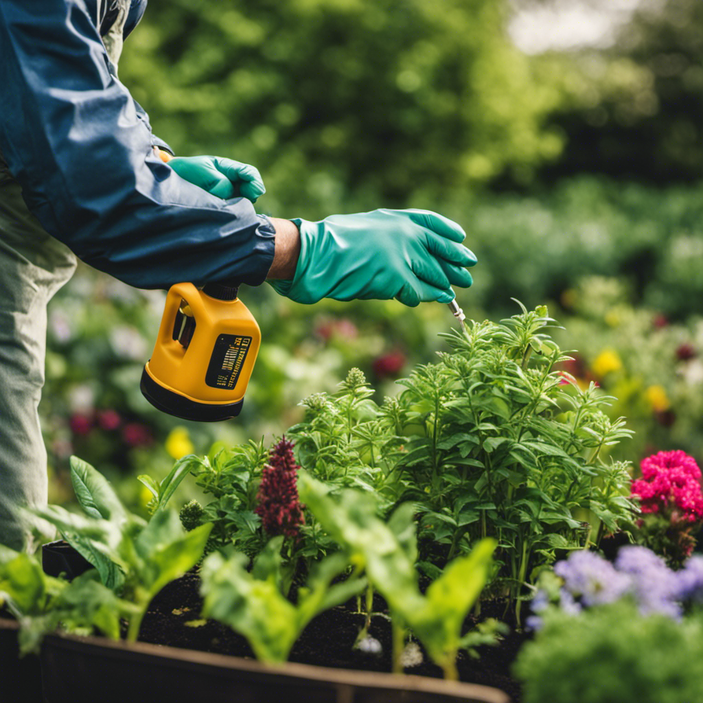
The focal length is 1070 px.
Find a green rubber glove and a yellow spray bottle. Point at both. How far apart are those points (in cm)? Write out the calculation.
Green rubber glove: at (379, 259), depth ≈ 117.3 cm
Yellow spray bottle: at (202, 353), depth ≈ 109.5 cm
Gap in the image plane ≈ 21.1 cm
Depth gap = 117.3 - 109.5 = 7.8 cm
Straight-line distance = sqrt(gap in the image plane^2 + depth gap^2) = sqrt(21.1^2 + 7.8^2) = 22.5 cm
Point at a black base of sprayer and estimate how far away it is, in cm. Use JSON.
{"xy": [185, 404], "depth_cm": 111.3}
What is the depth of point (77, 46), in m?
0.992
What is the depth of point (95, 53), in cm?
100.6
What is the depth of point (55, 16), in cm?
98.4
